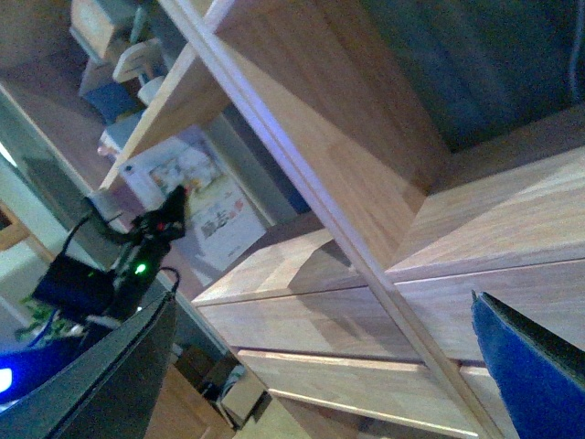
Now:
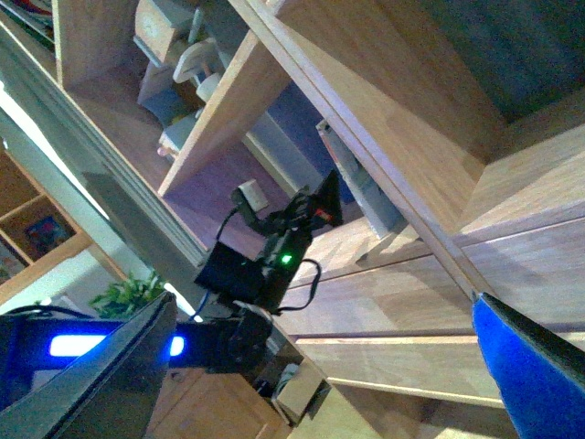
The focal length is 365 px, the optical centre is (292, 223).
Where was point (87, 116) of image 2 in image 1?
[17, 105]
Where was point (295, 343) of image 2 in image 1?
[237, 354]
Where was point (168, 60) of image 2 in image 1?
[108, 57]
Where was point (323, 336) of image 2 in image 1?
[264, 349]
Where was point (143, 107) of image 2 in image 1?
[84, 100]
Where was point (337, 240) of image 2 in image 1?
[283, 256]
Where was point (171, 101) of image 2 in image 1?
[117, 96]
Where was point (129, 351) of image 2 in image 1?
on the gripper
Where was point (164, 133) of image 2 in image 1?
[107, 131]
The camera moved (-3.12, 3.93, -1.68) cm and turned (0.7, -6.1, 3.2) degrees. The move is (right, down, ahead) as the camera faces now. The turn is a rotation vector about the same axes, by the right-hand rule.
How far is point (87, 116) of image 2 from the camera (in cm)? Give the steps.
Match in image 1: (17, 105)
Lens distortion: small
Corrected for the turn = (17, 105) rotated by (-0.7, 6.1, -3.2) degrees = (69, 131)
Shift in x = 69 - 87 = -18 px
Pixels from centre = 69 - 292 = -223 px
Depth = (focal length · move right - pixels from centre · move ahead) / shift = (365 · (-3.12) - (-223) · (-1.68)) / (-18) = (-1138.8 - 374.64) / (-18) = -1513.44 / (-18) = 84.1 cm
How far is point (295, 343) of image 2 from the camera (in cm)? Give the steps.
Match in image 1: (237, 354)
Lens distortion: small
Corrected for the turn = (237, 354) rotated by (-0.7, 6.1, -3.2) degrees = (284, 360)
Shift in y = 360 - 343 = 17 px
Pixels from centre = 360 - 223 = 137 px
Depth = (focal length · move down - pixels from centre · move ahead) / shift = (365 · 3.93 - 137 · (-1.68)) / 17 = (1434.45 - (-230.16)) / 17 = 1664.61 / 17 = 97.9 cm
